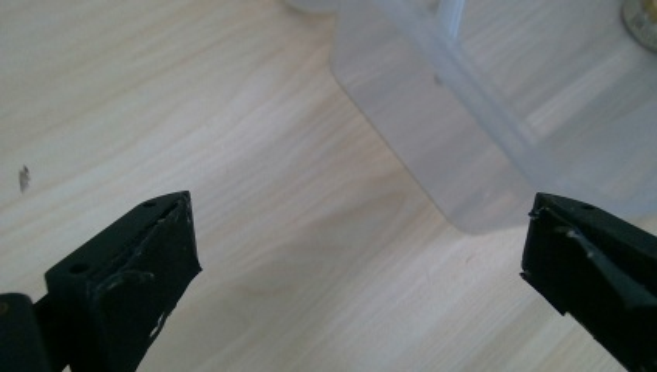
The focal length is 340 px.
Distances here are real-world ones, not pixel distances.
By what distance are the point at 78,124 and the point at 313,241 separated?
169 millimetres

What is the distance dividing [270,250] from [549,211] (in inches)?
6.22

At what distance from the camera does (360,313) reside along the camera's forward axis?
0.202 meters

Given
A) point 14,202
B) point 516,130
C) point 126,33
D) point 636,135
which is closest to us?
point 516,130

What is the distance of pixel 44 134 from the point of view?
210mm

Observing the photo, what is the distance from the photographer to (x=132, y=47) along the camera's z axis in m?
0.233

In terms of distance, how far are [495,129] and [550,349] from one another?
0.160m

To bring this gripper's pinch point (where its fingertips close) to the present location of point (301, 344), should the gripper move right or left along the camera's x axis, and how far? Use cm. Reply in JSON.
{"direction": "left", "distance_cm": 2.5}

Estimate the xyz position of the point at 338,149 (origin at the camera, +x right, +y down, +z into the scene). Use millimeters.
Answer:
(7, -25, 229)

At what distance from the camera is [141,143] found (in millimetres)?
215

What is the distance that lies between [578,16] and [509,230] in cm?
20.8

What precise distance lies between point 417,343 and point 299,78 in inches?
7.52

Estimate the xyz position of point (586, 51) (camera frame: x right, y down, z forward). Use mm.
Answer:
(214, -112, 278)

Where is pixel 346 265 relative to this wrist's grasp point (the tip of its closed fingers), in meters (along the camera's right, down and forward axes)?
(0.001, 0.042, 0.095)

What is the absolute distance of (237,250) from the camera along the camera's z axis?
0.669 ft

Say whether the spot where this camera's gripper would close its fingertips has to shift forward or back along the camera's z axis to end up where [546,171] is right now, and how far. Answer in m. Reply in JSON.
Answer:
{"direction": "forward", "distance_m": 0.018}

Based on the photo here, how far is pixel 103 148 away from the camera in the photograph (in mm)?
212

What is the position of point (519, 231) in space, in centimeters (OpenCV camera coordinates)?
(13.0, 3.1, 22.8)

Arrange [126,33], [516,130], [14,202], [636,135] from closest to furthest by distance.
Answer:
[516,130]
[14,202]
[126,33]
[636,135]

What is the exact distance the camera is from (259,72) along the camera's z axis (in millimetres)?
239

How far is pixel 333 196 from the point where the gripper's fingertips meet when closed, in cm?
10.6

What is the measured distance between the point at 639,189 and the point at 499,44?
151 millimetres

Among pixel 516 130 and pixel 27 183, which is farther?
pixel 27 183

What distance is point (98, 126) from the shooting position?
0.215 meters

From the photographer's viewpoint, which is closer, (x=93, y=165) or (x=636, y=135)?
(x=93, y=165)

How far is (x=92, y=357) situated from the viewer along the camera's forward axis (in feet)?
0.197

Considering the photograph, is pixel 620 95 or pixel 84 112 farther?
pixel 620 95
